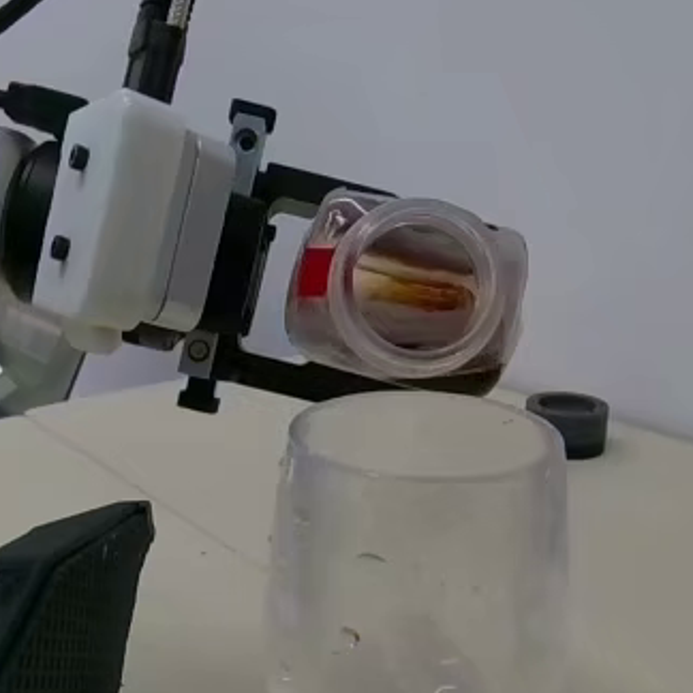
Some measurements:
Going by the image alone, is the dark round puck @ (578,416) on the right or the left of the bottle @ (407,287)?

right

To put the bottle @ (407,287) at the dark round puck @ (578,416), which way in the frame must it move? Answer with up or down.

down

Looking at the gripper camera image, is the bottle @ (407,287) narrower than 100mm? Reply YES or NO.

YES.

Imagine the robot picked up the bottle @ (407,287) and placed it at the dark round puck @ (578,416). Would it have moved the object closer to the camera or farther from the camera?

farther

